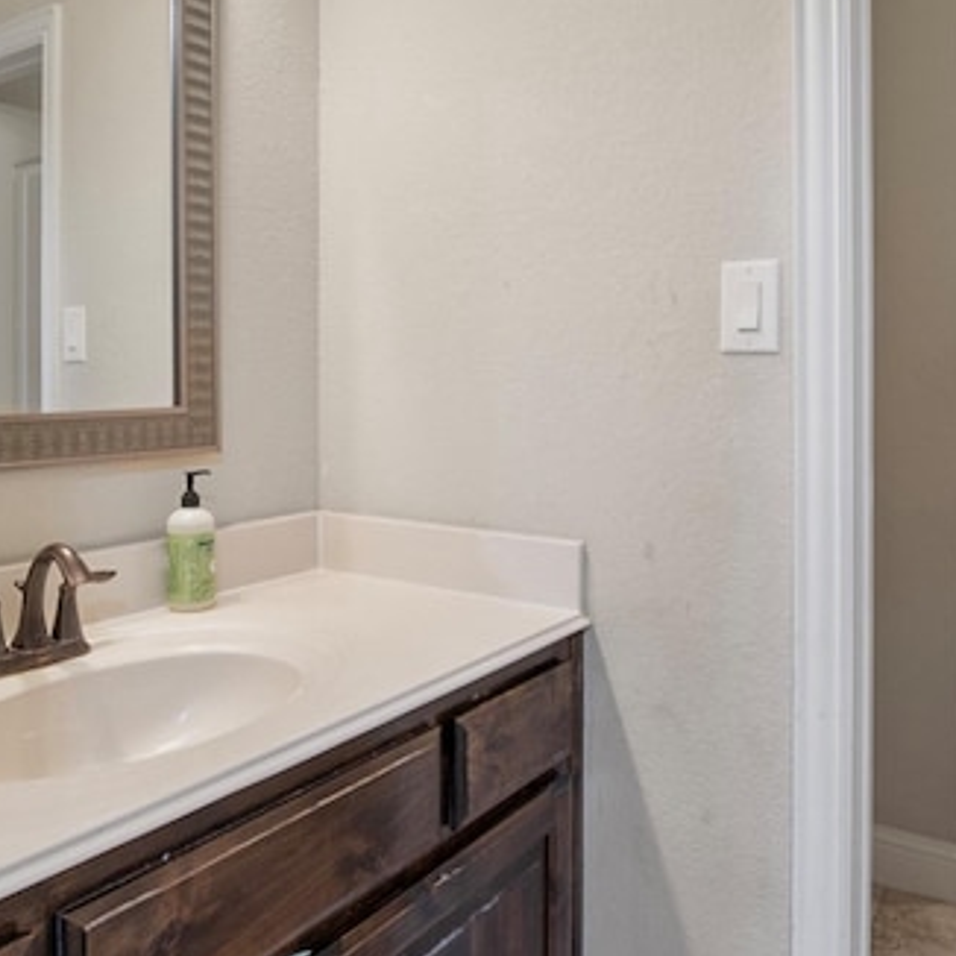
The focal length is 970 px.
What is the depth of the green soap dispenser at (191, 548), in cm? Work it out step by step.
Opposite edges: (189, 469), (192, 610)
Physical span ~ 20.7 cm
Span in pixels = sqrt((192 - 189)**2 + (610 - 469)**2) = 141 px
Depth = focal length * physical span / span in pixels = 970 * 20.7 / 141 = 142.4 cm
